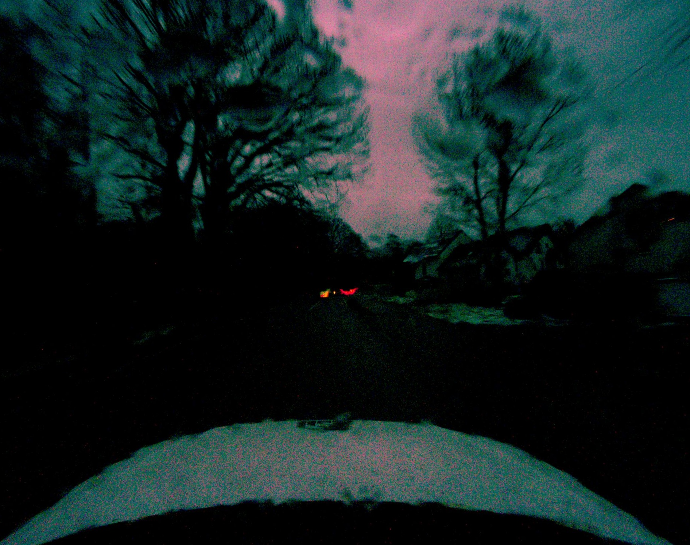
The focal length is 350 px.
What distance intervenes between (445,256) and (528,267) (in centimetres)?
1968

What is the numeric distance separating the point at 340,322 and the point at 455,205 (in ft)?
55.6

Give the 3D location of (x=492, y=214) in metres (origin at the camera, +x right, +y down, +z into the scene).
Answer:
(11.63, -4.42, 28.96)

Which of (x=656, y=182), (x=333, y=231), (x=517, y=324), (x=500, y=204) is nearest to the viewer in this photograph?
(x=517, y=324)

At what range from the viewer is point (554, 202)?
2438cm

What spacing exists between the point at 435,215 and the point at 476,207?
113 inches

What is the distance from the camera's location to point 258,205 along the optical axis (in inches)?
534

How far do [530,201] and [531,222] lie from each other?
117 inches

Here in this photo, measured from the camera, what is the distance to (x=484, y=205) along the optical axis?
2859 centimetres

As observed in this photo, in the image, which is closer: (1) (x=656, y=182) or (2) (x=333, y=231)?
(2) (x=333, y=231)

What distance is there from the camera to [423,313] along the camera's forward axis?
752 inches

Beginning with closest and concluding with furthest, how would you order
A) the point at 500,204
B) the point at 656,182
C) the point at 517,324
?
the point at 517,324 < the point at 500,204 < the point at 656,182

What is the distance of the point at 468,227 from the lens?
25432 millimetres

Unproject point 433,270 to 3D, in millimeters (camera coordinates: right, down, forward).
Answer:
(14791, -175, 60308)

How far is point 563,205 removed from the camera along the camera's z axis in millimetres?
24408

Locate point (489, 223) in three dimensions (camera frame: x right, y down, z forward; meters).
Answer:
(9.88, -3.29, 25.14)

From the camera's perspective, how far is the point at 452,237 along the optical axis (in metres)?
63.0

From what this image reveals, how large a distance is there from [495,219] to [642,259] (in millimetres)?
17567

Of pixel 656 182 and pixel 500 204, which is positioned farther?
pixel 656 182

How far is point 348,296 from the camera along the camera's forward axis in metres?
78.5

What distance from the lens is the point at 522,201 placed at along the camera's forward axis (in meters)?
23.0

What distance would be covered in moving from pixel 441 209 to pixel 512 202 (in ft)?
19.9

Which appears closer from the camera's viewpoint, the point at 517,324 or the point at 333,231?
the point at 517,324
